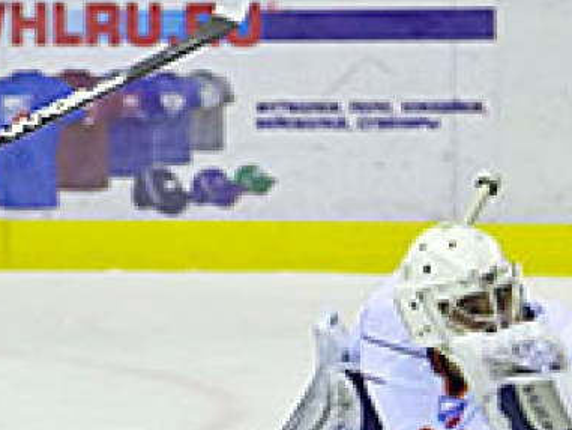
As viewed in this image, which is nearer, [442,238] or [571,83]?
[442,238]

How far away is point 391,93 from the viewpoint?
18.0m

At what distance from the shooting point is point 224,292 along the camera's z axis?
17.2 metres

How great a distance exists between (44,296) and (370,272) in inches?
52.8

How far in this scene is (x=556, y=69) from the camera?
17.9 metres

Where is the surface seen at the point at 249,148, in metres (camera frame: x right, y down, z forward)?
(-0.11, -0.21, 18.24)

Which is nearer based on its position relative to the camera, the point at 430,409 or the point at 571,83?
the point at 430,409

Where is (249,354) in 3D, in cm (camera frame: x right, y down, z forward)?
(-9, 34, 1459)

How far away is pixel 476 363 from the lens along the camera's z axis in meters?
6.64

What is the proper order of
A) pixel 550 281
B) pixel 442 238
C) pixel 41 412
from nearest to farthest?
pixel 442 238
pixel 41 412
pixel 550 281

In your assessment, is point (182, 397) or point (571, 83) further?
point (571, 83)

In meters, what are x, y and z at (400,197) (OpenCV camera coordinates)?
(0.35, -0.05, 18.04)

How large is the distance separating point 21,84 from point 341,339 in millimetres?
10988

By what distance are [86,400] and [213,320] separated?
2.67 meters

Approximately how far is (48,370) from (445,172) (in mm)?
4039

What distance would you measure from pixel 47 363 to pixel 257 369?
60 cm

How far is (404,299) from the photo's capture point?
22.4ft

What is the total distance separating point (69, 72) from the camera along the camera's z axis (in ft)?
60.5

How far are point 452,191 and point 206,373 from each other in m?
4.16

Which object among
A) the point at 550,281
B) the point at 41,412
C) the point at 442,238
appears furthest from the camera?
the point at 550,281

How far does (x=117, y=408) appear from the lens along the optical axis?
1297 cm

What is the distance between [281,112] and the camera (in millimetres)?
18195

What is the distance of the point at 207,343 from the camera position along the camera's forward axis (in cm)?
1499
